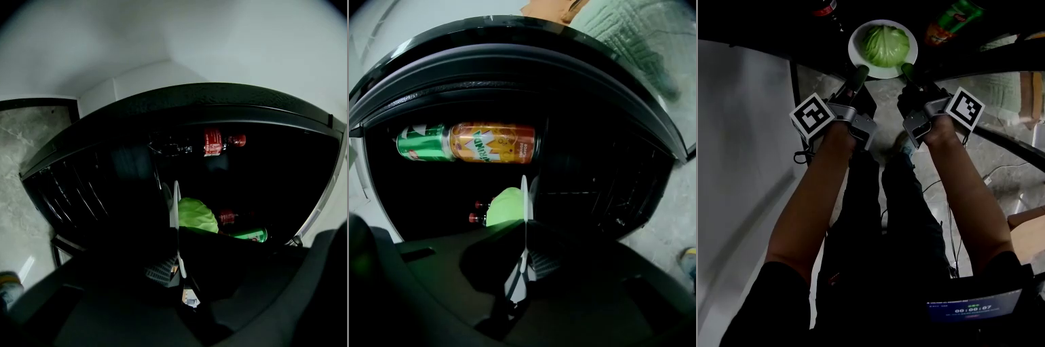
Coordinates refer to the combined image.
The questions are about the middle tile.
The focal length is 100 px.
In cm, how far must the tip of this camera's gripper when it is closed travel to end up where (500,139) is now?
9.1

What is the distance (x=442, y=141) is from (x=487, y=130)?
0.06 m

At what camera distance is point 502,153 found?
113 millimetres

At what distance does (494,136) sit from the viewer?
10.4 centimetres

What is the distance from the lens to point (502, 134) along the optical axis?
4.12 inches

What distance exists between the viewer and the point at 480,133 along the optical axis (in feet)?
0.34

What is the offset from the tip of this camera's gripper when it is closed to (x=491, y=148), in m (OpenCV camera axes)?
(-0.032, -0.079, 0.001)

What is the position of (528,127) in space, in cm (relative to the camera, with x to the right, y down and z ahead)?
(0.7, -5.2, 10.8)

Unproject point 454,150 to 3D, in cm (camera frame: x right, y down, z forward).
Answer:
(-8.2, -2.8, 11.0)

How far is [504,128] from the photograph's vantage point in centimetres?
10.4

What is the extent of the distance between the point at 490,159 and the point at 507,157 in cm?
2.0

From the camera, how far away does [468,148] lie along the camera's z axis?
0.353 ft

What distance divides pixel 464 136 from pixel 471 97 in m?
0.04

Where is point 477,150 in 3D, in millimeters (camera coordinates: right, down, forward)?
(-51, -26, 110)

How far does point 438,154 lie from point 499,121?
8.9cm

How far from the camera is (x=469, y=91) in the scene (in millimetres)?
68

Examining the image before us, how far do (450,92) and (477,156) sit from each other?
7.3 cm

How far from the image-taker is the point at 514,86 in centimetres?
6.7

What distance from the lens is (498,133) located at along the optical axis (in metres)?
0.10
